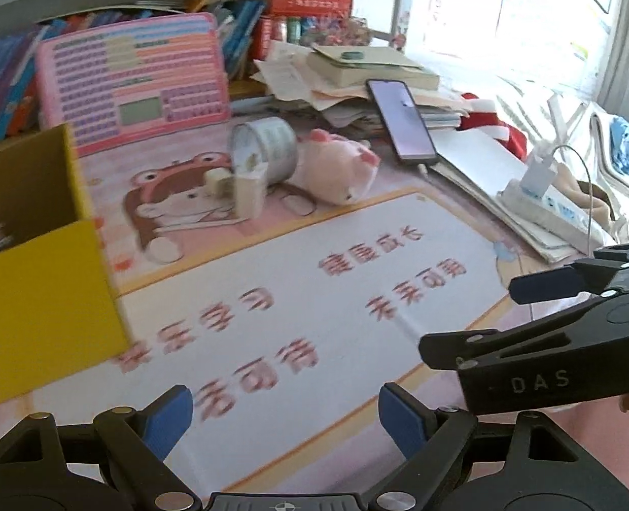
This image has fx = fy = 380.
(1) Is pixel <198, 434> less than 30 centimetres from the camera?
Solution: Yes.
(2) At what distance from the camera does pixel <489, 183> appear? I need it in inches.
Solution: 20.7 inches.
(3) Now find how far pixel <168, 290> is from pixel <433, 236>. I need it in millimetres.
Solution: 288 millimetres.
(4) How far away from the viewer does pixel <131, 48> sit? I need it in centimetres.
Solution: 50.6 centimetres.
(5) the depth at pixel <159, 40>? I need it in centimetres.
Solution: 52.9 centimetres.
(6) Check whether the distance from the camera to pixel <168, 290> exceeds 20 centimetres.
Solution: Yes.
